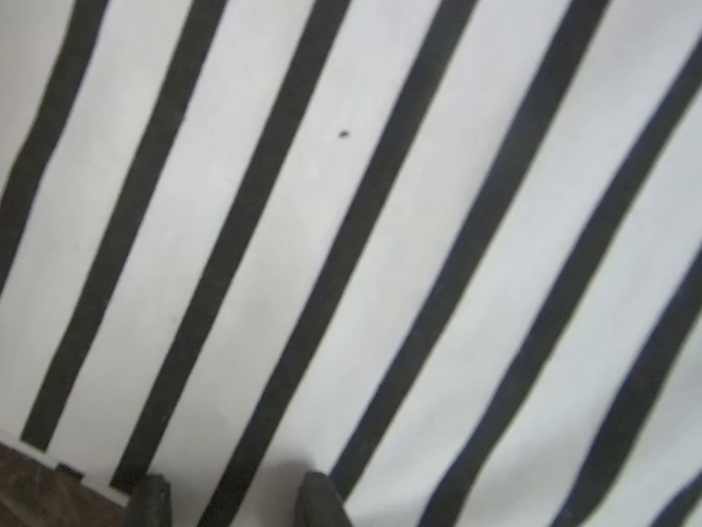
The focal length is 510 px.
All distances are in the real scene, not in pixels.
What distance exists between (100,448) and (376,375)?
54 mm

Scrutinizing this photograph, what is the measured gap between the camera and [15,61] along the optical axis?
7.4 centimetres

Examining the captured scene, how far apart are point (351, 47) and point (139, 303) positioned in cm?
5.5

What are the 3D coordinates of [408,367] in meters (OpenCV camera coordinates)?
(0.009, 0.017, 0.099)

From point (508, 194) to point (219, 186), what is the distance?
0.047 m

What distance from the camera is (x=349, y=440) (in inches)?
3.98

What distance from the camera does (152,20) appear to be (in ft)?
0.247

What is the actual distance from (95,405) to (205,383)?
0.072 feet

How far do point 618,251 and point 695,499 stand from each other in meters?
0.045

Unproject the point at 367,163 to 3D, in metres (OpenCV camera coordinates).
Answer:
(0.002, -0.016, 0.087)

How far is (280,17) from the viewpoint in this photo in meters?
0.078

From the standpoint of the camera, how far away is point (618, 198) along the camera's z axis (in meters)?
0.093

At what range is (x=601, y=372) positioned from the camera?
10.1cm

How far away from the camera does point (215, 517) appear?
0.102 meters

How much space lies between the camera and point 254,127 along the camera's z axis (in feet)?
0.271

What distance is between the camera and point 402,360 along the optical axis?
0.322 ft

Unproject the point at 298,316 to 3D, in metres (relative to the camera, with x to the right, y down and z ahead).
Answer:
(-0.010, 0.009, 0.093)

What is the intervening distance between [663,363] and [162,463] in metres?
0.089
